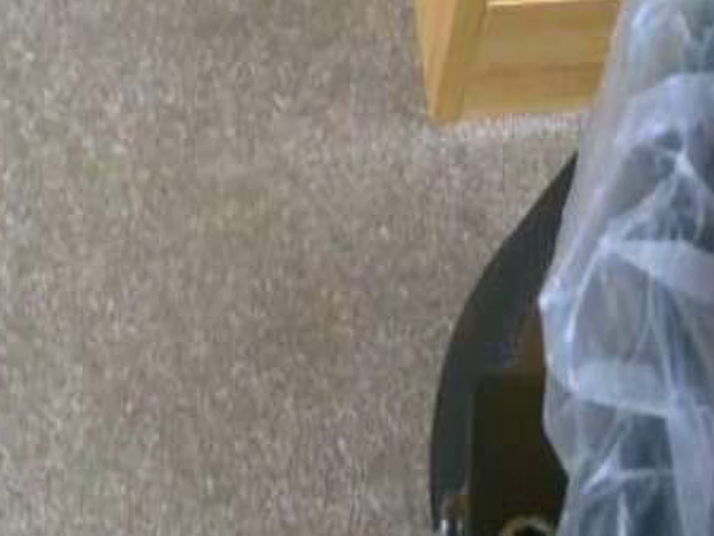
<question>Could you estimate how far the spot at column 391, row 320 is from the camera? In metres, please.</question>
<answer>0.429 metres</answer>
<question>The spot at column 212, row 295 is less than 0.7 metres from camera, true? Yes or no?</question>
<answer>Yes</answer>
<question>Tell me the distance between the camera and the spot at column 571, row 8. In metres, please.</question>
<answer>0.410 metres</answer>
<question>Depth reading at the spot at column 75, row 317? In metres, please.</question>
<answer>0.425 metres</answer>
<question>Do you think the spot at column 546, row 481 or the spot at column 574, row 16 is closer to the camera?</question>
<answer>The spot at column 546, row 481</answer>
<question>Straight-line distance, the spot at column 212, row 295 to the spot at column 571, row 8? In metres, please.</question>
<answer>0.221 metres</answer>
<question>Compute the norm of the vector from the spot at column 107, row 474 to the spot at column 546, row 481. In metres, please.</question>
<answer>0.334 metres</answer>
